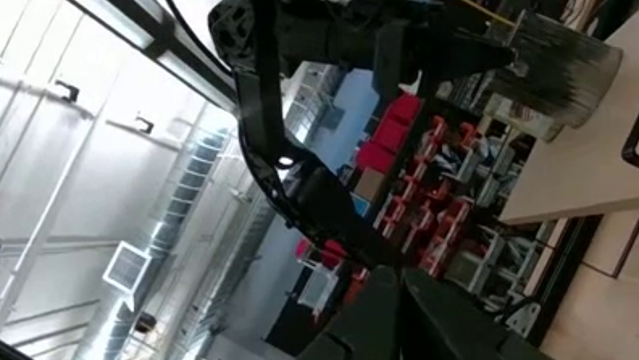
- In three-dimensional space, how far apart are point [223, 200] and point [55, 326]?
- 5.1 feet
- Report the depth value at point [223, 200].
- 14.5 feet
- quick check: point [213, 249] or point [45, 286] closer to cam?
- point [45, 286]
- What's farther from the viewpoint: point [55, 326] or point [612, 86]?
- point [55, 326]
